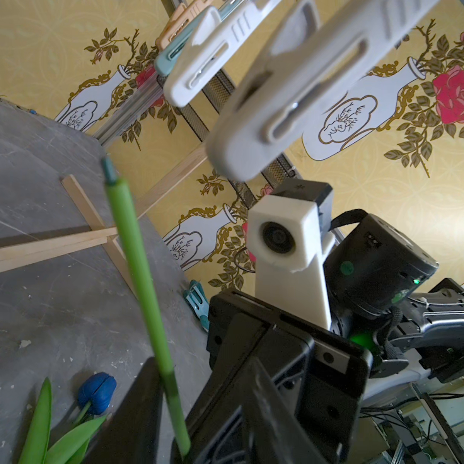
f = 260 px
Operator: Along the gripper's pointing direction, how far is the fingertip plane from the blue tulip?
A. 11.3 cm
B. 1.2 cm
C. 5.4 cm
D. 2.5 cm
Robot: A. 11.3 cm
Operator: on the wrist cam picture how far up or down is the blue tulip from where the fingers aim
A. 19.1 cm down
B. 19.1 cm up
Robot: A. 19.1 cm down
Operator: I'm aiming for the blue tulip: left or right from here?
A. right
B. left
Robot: B. left
